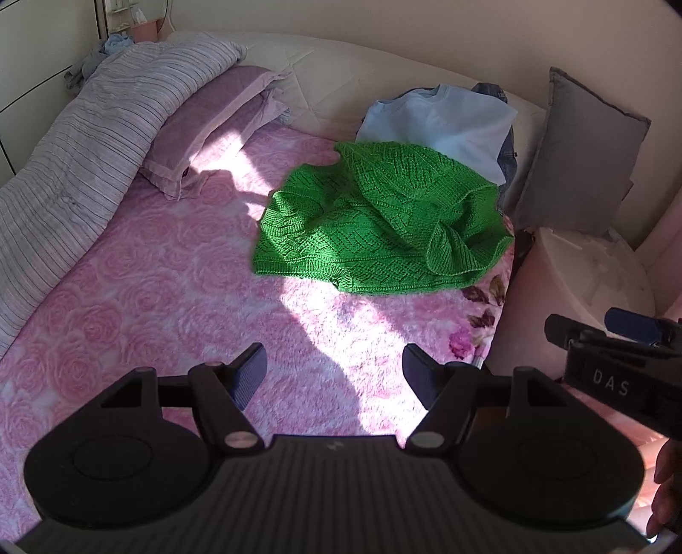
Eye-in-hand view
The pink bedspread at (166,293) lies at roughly 21.1 in from the camera.
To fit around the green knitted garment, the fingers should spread 11.8 in.
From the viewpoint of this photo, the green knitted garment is 23.9 in away.
